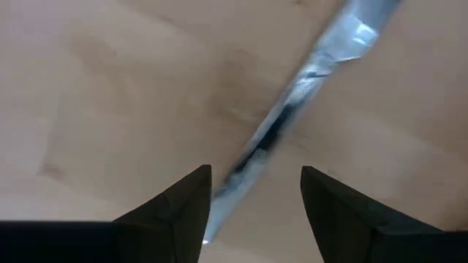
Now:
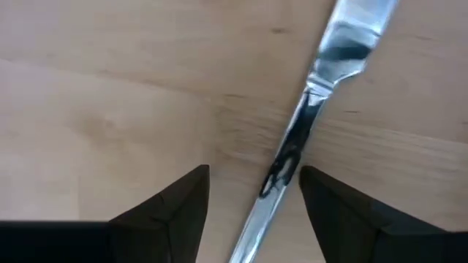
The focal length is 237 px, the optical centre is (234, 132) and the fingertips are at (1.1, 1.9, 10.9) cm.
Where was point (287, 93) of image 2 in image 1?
[290, 61]
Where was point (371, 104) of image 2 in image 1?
[361, 89]
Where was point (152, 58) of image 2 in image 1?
out of view
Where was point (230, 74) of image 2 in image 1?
[243, 31]
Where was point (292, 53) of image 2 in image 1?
[303, 25]
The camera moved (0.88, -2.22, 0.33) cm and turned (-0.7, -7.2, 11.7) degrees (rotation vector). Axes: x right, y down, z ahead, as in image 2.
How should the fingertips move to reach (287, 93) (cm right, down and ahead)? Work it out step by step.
In image 1: (290, 61)
Lens distortion: small
Corrected for the turn = (290, 61) rotated by (0.7, 7.2, -11.7) degrees = (306, 42)
Disparity in y = 42 - 93 = -51 px
Pixels from centre = 42 - 132 = -90 px
Depth = (focal length * move down - pixels from centre * move ahead) / disparity = (237 * (-2.22) - (-90) * 0.33) / (-51) = (-526.14 - (-29.7)) / (-51) = -496.44 / (-51) = 9.7 cm
Right of the camera = (x - centre x) * depth / focal length = (287 - 234) * 9.7 / 237 = 2.2 cm
Down from the camera = (y - centre y) * depth / focal length = (93 - 132) * 9.7 / 237 = -1.6 cm
From the fingertips = (right, down, depth) - fingertips = (2.2, -1.6, 9.7) - (1.1, 1.9, 10.9) = (1.1, -3.5, -1.2) cm
Between the fingers? no
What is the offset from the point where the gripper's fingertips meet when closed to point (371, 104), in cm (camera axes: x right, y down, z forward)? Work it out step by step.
In image 1: (361, 89)
Lens distortion: small
Corrected for the turn = (361, 89) rotated by (0.7, 7.2, -11.7) degrees = (390, 52)
Disparity in y = 52 - 104 = -52 px
Pixels from centre = 52 - 132 = -80 px
Depth = (focal length * move down - pixels from centre * move ahead) / disparity = (237 * (-2.22) - (-80) * 0.33) / (-52) = (-526.14 - (-26.4)) / (-52) = -499.74 / (-52) = 9.6 cm
Right of the camera = (x - centre x) * depth / focal length = (371 - 234) * 9.6 / 237 = 5.5 cm
Down from the camera = (y - centre y) * depth / focal length = (104 - 132) * 9.6 / 237 = -1.1 cm
From the fingertips = (right, down, depth) - fingertips = (5.5, -1.1, 9.6) - (1.1, 1.9, 10.9) = (4.4, -3.0, -1.3) cm
Between the fingers? no
